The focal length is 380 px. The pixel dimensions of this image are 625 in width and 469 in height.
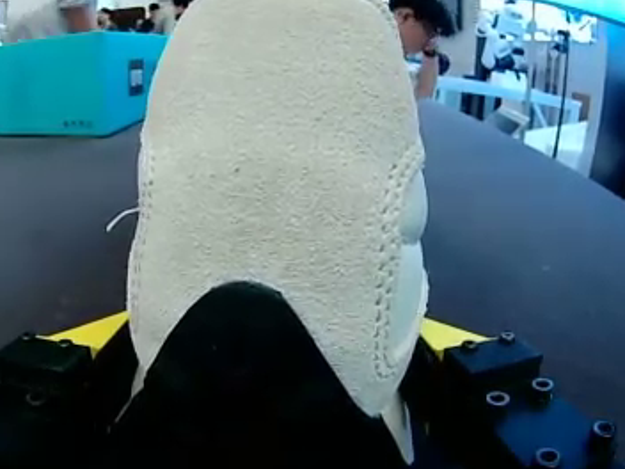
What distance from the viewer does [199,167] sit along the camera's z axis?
7.6cm

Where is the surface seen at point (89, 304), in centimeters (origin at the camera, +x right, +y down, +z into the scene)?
(-10.1, 3.6, 15.1)

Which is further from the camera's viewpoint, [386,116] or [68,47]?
[68,47]

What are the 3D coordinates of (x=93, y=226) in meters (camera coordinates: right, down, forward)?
(-0.142, -0.001, 0.215)

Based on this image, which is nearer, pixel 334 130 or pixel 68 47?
pixel 334 130

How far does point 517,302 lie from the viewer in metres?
0.180

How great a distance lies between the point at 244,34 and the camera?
0.073 m

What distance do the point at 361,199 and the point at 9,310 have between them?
0.545 ft

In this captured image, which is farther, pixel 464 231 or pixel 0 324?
pixel 464 231

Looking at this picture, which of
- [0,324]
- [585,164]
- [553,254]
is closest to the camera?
[0,324]

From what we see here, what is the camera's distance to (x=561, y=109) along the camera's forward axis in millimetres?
1582

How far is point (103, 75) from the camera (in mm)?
387

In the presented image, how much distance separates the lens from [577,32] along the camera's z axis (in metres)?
2.089

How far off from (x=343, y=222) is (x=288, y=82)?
3.1cm

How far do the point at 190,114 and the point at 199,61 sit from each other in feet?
0.042

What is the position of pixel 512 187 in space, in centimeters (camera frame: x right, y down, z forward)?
(21.0, -4.1, 35.2)

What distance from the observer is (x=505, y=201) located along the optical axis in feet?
1.031

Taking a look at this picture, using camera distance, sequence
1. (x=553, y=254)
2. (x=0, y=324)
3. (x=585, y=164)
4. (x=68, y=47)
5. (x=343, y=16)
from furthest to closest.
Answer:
(x=585, y=164)
(x=68, y=47)
(x=553, y=254)
(x=0, y=324)
(x=343, y=16)

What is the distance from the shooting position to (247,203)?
7.5 centimetres

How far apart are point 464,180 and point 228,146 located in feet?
1.113

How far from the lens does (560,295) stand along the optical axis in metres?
0.183

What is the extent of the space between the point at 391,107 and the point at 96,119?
1.498 ft
